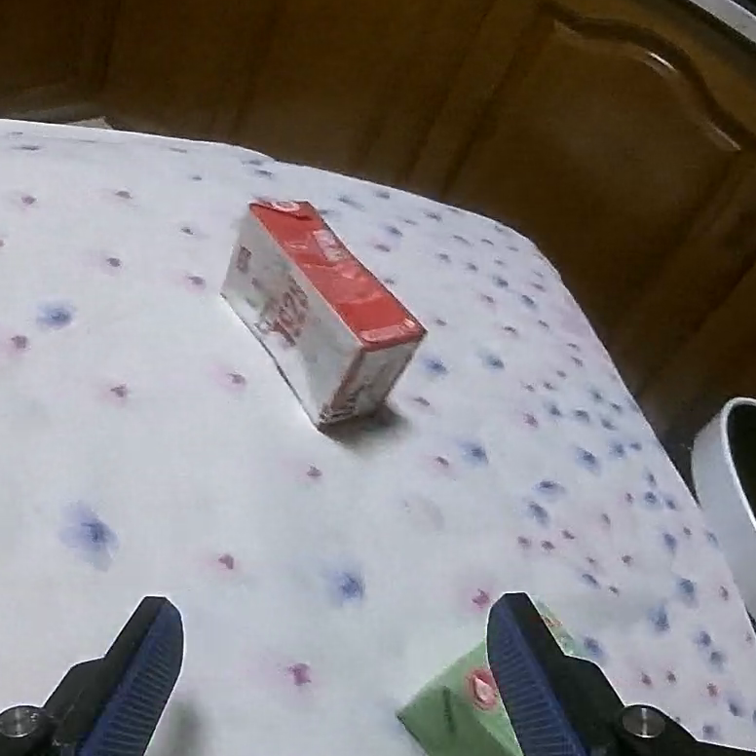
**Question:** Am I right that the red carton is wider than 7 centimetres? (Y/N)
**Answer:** N

